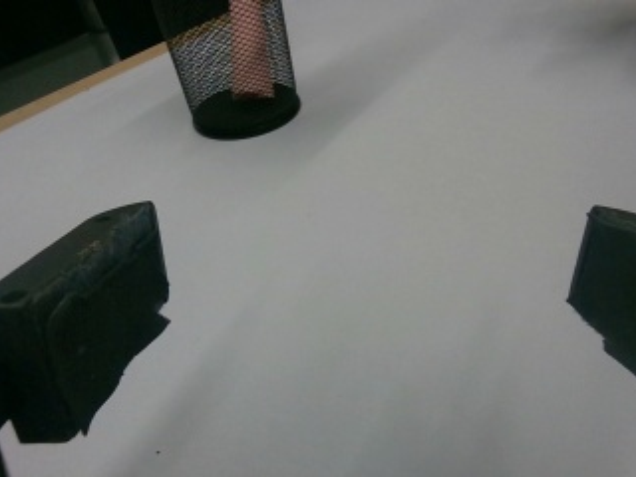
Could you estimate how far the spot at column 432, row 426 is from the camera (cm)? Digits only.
14.0
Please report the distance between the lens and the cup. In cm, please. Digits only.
28.8
